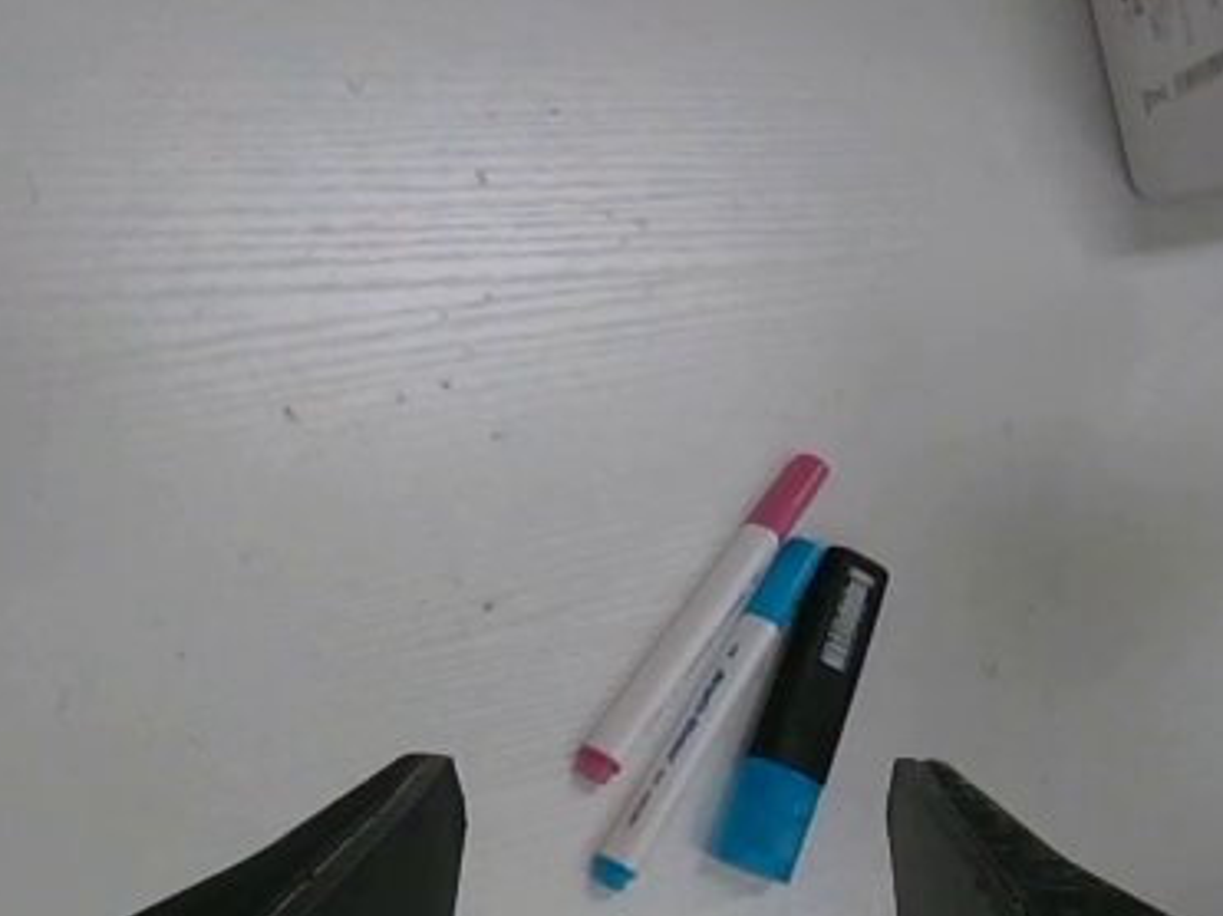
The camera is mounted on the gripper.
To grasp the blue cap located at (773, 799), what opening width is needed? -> 2.5 centimetres
